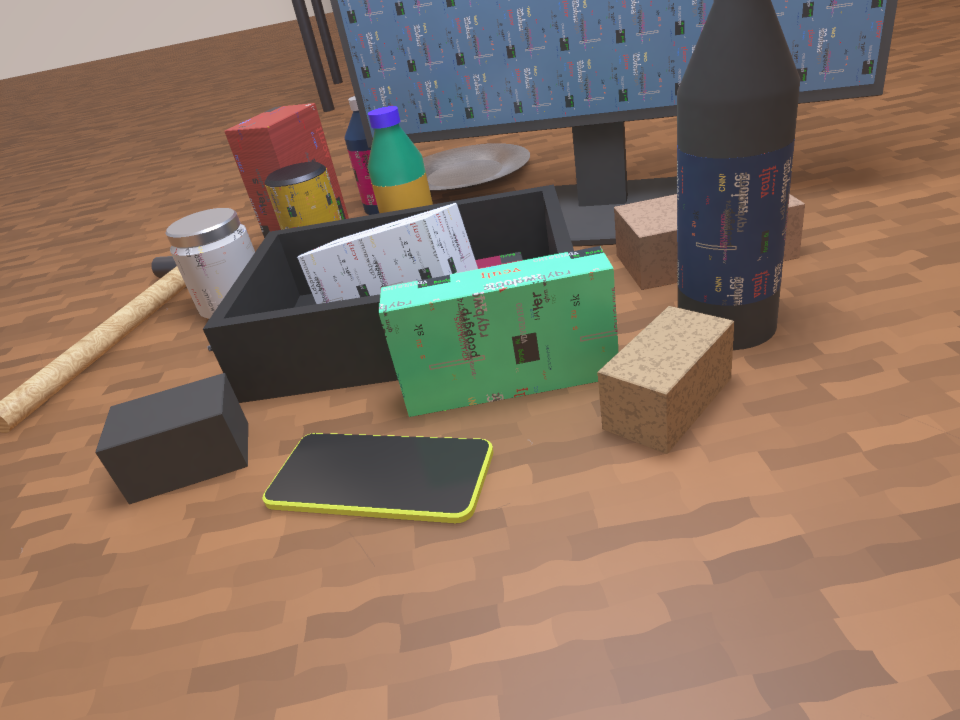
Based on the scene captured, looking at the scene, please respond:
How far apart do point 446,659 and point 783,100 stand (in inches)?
15.02

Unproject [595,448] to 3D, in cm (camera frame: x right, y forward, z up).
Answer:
(7.7, 43.7, -5.9)

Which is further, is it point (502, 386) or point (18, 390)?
point (18, 390)

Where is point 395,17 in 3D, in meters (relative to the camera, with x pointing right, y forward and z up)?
(-0.090, 0.692, 0.363)

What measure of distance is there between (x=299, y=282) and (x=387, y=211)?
0.123 metres

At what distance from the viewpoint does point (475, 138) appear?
3.735ft

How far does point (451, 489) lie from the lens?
41.6 cm

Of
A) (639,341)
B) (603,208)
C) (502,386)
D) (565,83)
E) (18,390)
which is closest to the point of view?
(639,341)

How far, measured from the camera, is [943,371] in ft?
1.452

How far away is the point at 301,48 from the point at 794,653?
3100mm

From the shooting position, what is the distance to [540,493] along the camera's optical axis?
0.412 metres

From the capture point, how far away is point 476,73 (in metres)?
0.704

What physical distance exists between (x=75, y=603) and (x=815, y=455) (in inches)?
18.23

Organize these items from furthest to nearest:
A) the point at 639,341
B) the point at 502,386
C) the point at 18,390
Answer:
1. the point at 18,390
2. the point at 502,386
3. the point at 639,341

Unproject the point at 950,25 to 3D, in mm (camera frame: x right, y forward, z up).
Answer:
(893, 1238, 635)

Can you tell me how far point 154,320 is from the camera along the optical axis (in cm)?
72.9

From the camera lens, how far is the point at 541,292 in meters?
0.452

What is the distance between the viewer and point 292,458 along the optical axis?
0.470m

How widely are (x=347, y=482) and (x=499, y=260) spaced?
0.940 feet

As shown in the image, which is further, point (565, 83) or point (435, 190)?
point (435, 190)

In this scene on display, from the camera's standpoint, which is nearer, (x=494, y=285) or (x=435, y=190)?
(x=494, y=285)

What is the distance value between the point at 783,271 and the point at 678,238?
15.6 cm

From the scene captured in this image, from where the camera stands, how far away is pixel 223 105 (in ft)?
6.259
